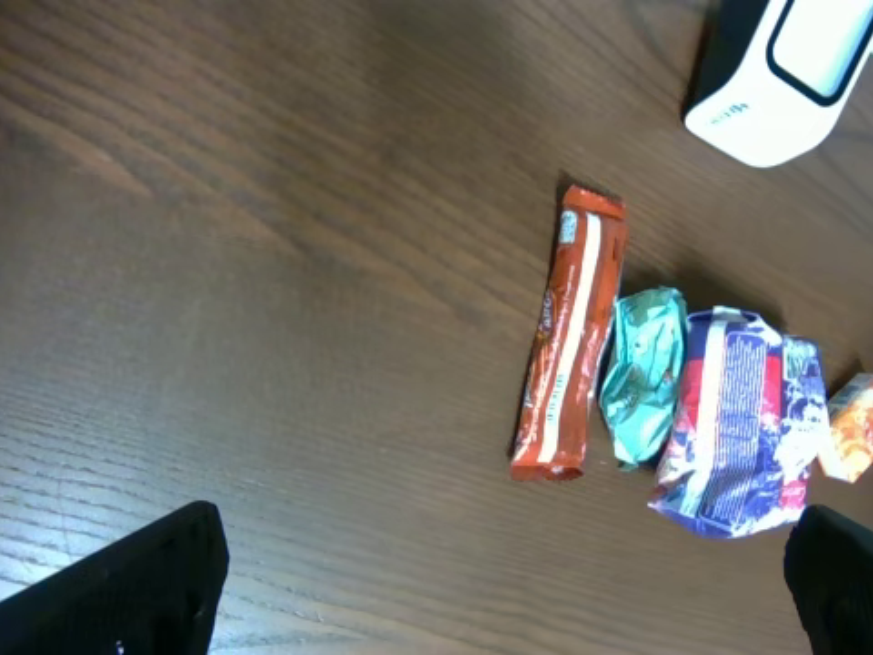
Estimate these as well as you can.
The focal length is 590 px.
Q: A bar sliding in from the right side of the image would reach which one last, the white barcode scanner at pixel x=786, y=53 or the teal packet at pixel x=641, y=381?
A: the teal packet
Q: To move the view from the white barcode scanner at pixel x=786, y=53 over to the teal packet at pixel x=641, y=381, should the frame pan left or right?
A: left
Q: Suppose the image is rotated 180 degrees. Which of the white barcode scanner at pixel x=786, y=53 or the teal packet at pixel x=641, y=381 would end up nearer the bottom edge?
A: the white barcode scanner
